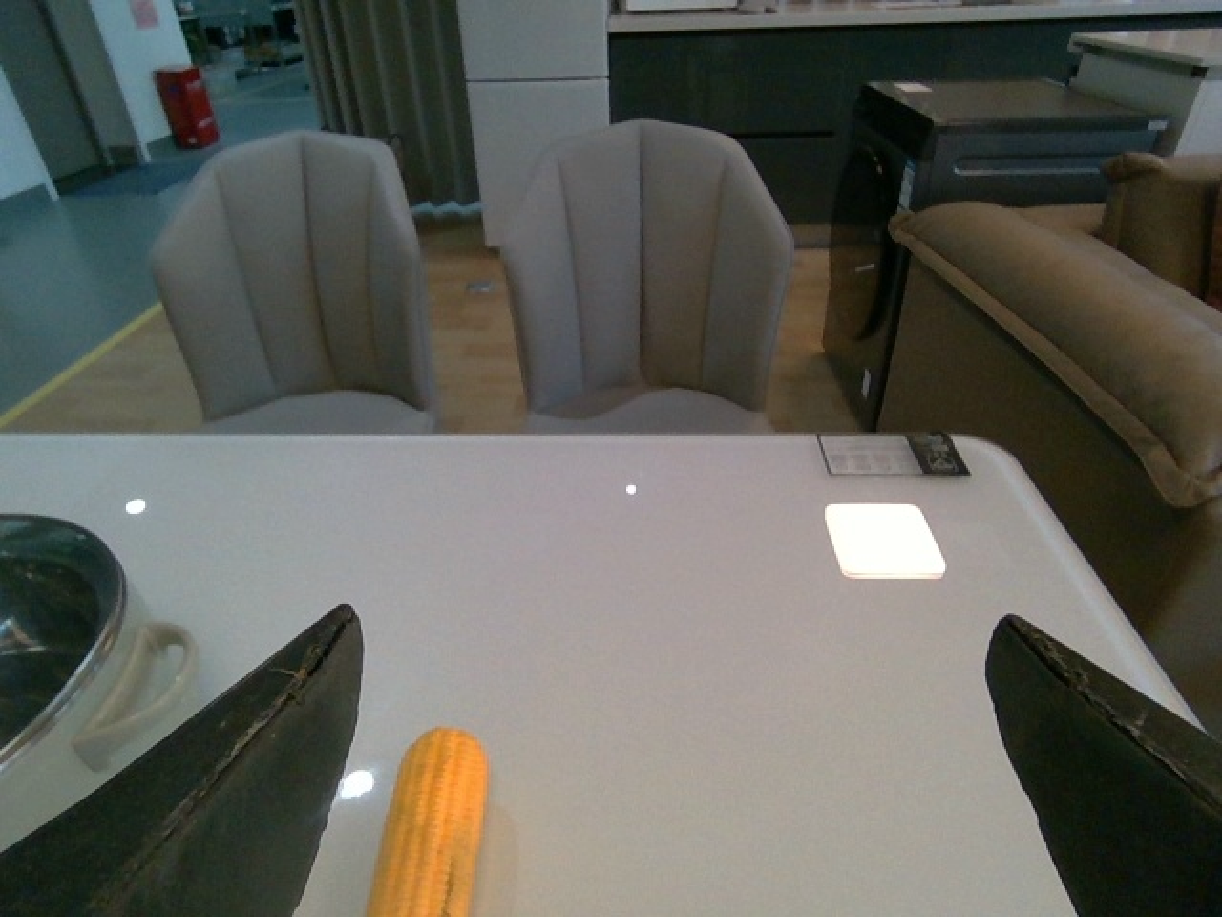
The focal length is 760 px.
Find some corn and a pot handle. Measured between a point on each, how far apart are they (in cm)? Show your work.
Corn: at (434, 822), depth ~ 37.9 cm
Pot handle: at (117, 725), depth ~ 35.3 cm
Difference across the image ~ 15.4 cm
Depth difference = 37.9 - 35.3 = 2.6 cm
Total distance = sqrt(difference across the image**2 + depth difference**2) = sqrt(15.4**2 + 2.6**2) = 15.6 cm
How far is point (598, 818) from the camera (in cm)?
43.8
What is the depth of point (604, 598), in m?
0.61
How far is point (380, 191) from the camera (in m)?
1.20
